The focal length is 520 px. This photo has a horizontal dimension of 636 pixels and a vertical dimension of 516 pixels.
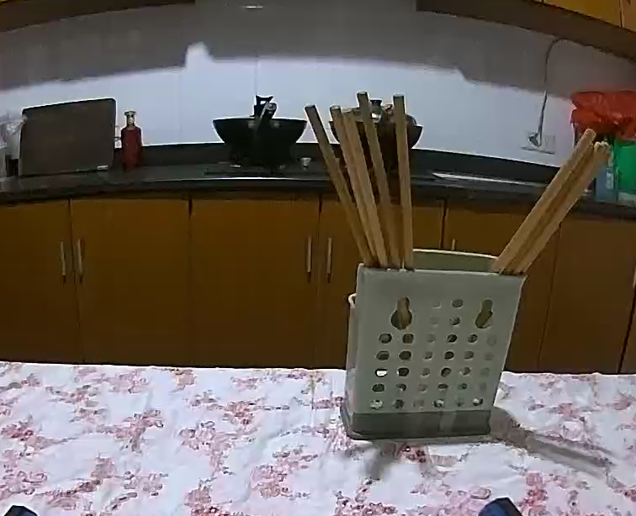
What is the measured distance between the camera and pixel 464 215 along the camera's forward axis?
1593mm

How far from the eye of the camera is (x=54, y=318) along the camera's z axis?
5.094ft

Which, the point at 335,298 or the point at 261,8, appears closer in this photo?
the point at 335,298

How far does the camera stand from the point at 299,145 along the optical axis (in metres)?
2.027

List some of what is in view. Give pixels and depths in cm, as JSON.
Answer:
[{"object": "brown cabinets", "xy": [129, 284], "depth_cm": 155.1}, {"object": "holder", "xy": [431, 355], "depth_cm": 40.1}]

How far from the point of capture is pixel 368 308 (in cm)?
38.3

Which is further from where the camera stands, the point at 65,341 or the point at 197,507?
the point at 65,341

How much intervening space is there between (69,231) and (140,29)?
0.982 metres

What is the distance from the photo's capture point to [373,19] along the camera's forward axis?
6.574 ft

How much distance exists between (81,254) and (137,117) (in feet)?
2.449

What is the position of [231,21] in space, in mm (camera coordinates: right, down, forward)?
(-321, -987, 1963)

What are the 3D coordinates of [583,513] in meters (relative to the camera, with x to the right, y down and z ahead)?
(0.203, 0.175, 0.314)

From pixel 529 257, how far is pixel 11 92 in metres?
2.268

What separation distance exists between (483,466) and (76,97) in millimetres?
2127

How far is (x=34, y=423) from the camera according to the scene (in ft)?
1.280

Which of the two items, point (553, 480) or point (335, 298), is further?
point (335, 298)

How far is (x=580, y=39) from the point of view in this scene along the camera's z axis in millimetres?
2015

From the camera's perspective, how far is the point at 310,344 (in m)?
1.639
